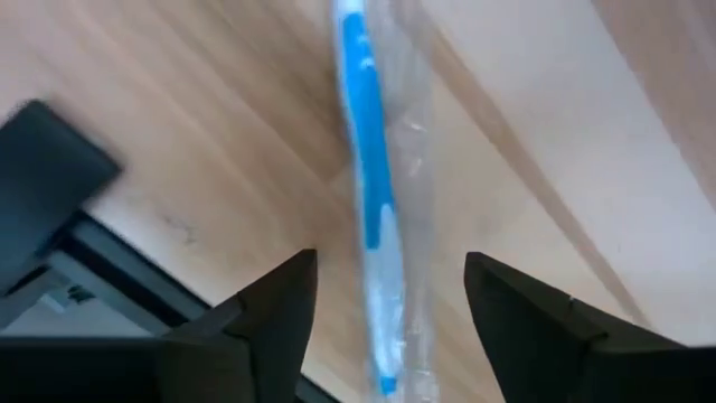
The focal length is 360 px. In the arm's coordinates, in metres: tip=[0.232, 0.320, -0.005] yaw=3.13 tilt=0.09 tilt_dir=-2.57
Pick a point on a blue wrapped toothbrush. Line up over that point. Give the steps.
Blue wrapped toothbrush: at (369, 190)
Spot straight below the gripper: (393, 264)
Offset right in the picture ≈ -0.007 m
Offset up in the picture ≈ 0.025 m
Picture right, in the arm's axes = (cos(yaw), sin(yaw)) = (cos(3.13), sin(3.13)) = (-1.000, 0.012)
Picture up, in the arm's axes = (-sin(yaw), cos(yaw)) = (-0.012, -1.000)
Move = offset right * picture right + offset up * picture up = -0.007 * (-1.000, 0.012) + 0.025 * (-0.012, -1.000) = (0.007, -0.025) m
Target = tip + move = (0.232, 0.320) + (0.007, -0.025) = (0.239, 0.295) m
Length of the move = sqrt(0.007^2 + (-0.025)^2) = 0.026 m
Already lined up (within 0.02 m)? 0.026 >= 0.02, so no
